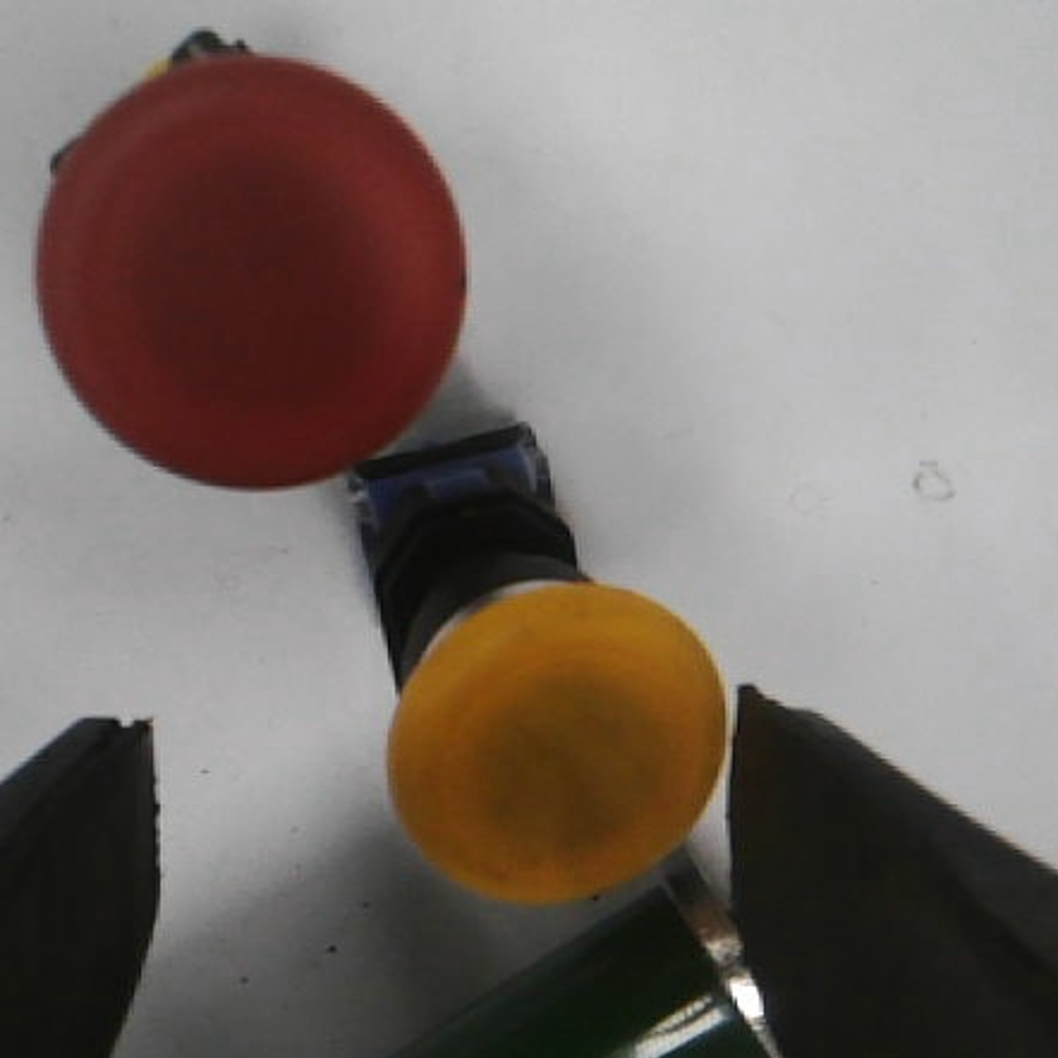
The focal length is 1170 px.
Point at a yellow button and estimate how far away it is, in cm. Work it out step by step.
Pixel: (561, 728)
Opposite edges: (398, 806), (718, 678)
Apparent size = √((718 − 398)² + (806 − 678)²) = 345 px
Physical size ≈ 3.7 cm
Depth = focal length × physical size ÷ apparent size = 1170 × 3.7 ÷ 345 = 12.5 cm
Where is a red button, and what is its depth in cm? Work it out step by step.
Pixel: (252, 264)
Opposite edges: (252, 56), (252, 487)
Apparent size = 487 − 56 = 431 px
Physical size ≈ 3.8 cm
Depth = focal length × physical size ÷ apparent size = 1170 × 3.8 ÷ 431 = 10.3 cm
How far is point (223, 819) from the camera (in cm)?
20.7
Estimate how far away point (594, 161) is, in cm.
18.2
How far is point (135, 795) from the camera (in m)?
0.114
